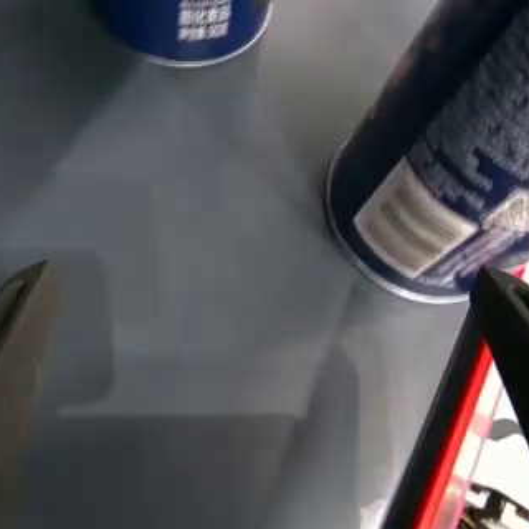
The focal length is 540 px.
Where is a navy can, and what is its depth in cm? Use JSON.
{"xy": [185, 32], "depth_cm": 17.0}
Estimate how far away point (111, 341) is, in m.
0.156
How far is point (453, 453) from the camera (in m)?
0.159
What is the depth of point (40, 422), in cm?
14.7
